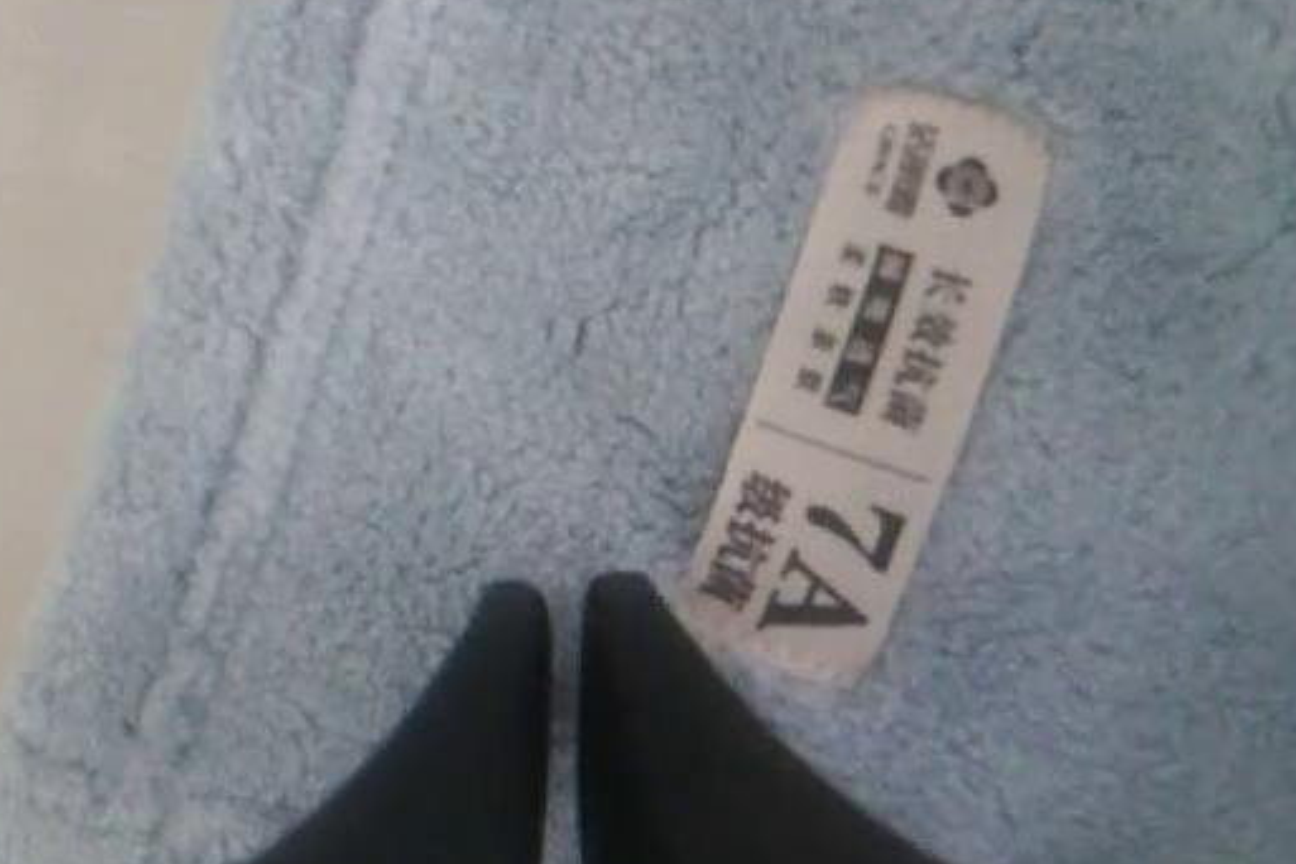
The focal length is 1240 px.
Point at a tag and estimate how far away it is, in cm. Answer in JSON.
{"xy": [885, 337], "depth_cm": 12.8}
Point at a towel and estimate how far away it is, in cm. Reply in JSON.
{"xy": [531, 94], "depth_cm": 13.4}
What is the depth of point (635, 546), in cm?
13.3
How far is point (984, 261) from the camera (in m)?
0.126
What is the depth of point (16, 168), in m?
0.149
